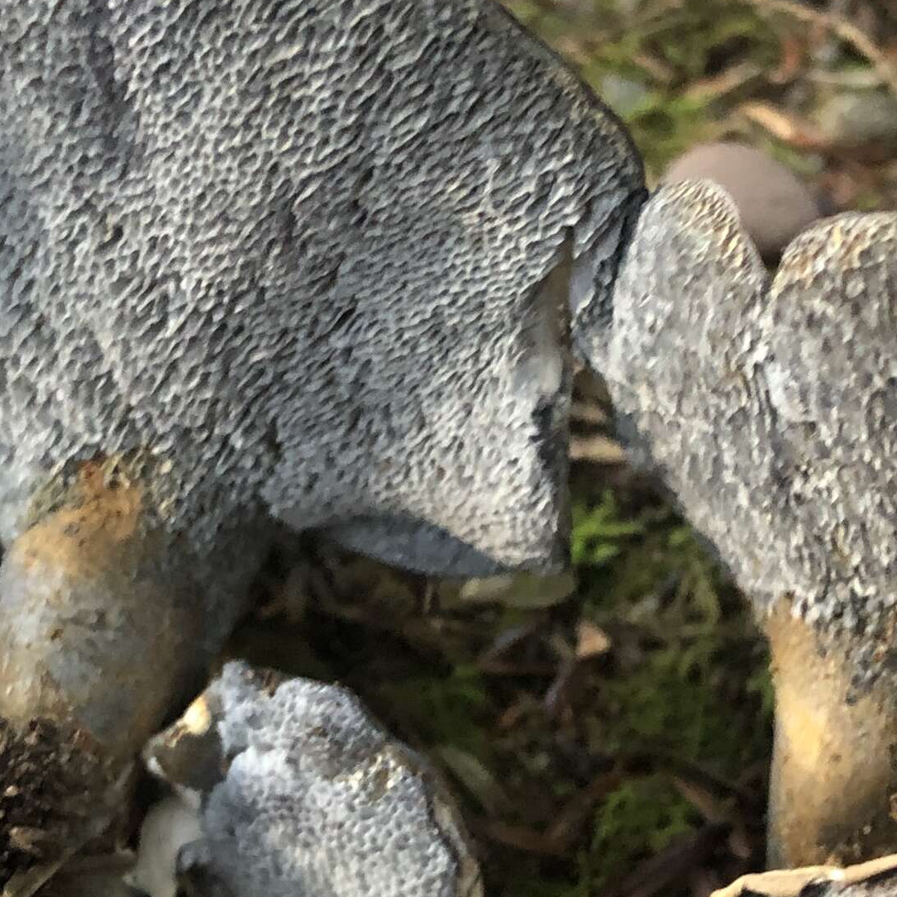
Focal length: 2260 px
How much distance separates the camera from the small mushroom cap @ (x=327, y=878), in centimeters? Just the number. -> 17.1
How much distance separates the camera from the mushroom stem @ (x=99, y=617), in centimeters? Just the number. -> 17.8
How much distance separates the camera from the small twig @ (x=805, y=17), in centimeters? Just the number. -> 24.3
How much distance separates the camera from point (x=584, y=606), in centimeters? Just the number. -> 20.5
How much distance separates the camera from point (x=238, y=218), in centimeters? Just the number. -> 16.7
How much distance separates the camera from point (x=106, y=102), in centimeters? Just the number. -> 16.4
